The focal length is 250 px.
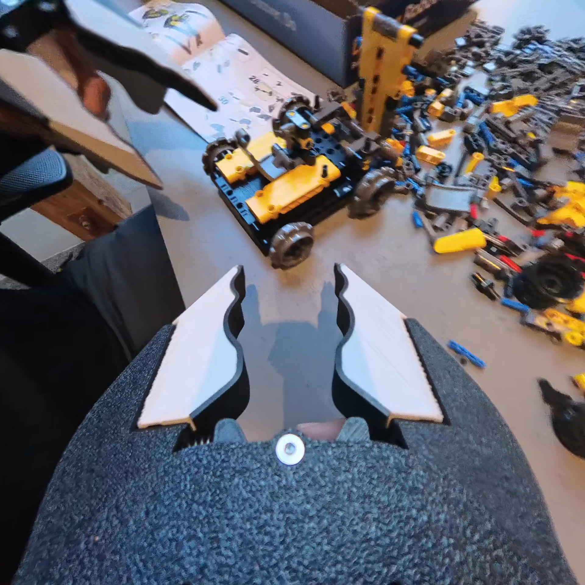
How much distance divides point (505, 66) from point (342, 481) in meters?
0.408

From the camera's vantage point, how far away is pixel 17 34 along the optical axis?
0.482ft

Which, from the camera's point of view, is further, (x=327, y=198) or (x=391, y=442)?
(x=327, y=198)

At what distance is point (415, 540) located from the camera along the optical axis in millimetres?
40

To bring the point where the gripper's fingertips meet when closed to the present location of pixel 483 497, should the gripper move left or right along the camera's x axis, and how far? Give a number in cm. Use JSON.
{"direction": "right", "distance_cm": 3.8}

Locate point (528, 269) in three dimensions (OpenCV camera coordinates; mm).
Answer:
(166, -16, 173)

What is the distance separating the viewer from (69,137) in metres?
0.152

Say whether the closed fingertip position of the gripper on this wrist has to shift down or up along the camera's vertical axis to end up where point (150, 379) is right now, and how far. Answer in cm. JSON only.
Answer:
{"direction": "down", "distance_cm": 3.9}

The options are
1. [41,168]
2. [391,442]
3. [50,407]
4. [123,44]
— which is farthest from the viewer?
[41,168]

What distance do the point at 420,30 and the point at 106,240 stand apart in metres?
0.468

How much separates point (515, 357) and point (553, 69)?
0.292 m

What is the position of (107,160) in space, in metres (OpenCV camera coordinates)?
(-0.123, -0.088, 0.163)

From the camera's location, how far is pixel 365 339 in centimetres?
8.5

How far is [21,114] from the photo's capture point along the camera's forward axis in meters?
0.145

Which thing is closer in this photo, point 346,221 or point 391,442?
point 391,442

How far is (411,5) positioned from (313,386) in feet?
1.226

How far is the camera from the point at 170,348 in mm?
81

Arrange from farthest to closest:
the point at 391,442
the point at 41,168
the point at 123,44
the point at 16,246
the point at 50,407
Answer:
the point at 16,246 → the point at 41,168 → the point at 50,407 → the point at 123,44 → the point at 391,442

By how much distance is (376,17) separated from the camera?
16.0 cm

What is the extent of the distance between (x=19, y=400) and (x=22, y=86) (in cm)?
20.9

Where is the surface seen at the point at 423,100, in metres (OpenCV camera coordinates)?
(0.134, -0.197, 0.251)

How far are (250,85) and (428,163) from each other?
0.223m

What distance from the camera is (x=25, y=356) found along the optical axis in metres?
0.202

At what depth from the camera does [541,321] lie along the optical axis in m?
0.165

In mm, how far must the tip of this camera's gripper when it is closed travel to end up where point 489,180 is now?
192

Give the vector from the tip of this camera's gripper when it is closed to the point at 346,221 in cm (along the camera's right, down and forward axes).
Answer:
(4.8, -4.8, 6.3)

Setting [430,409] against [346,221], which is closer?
[430,409]
